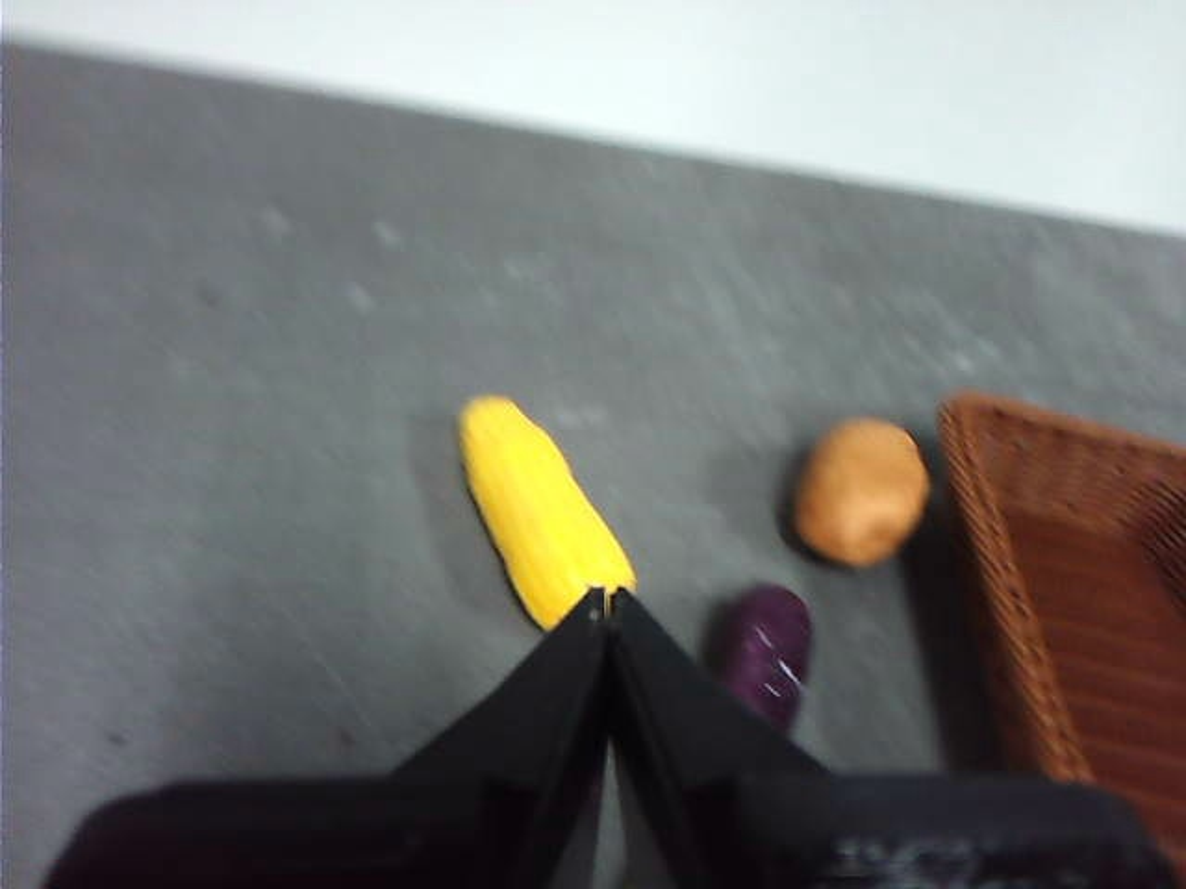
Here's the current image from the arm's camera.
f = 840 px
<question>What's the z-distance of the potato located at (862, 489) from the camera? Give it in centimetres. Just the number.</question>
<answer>39.7</answer>
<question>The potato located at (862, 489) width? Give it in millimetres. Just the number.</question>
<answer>59</answer>
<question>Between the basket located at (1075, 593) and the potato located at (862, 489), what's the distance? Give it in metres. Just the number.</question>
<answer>0.157</answer>
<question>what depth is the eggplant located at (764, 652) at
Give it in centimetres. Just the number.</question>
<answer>33.0</answer>
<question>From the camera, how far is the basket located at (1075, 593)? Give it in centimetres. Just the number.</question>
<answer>45.7</answer>
